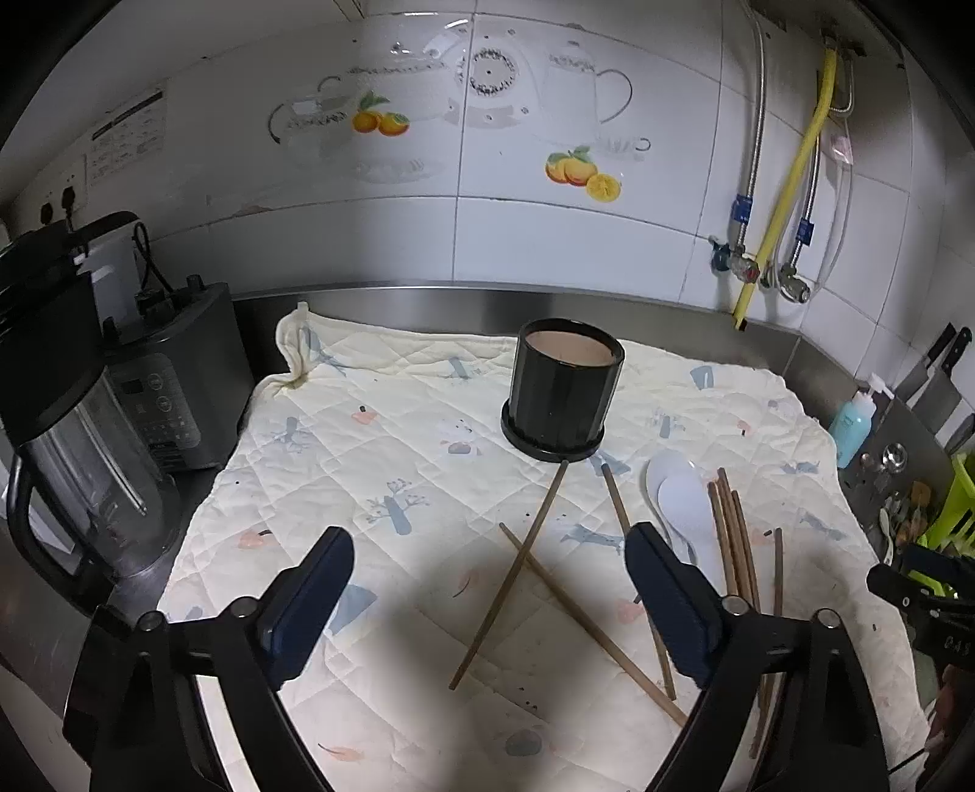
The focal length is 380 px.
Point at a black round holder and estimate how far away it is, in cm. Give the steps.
Pixel: (563, 416)
Edge pixels: (511, 379), (608, 403)
Span in the image = sqrt((608 - 511)^2 + (403 - 379)^2) = 100 px
Physical span ≈ 9.5 cm
Distance = focal length * physical span / span in the image = 380 * 9.5 / 100 = 36.1 cm
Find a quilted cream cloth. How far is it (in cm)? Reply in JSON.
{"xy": [377, 435], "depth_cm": 37.4}
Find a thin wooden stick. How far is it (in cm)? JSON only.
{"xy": [560, 474], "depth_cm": 35.4}
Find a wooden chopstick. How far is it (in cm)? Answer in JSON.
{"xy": [607, 474], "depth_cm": 35.9}
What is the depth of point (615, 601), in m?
0.253
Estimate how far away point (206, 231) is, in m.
0.337
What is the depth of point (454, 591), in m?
0.253
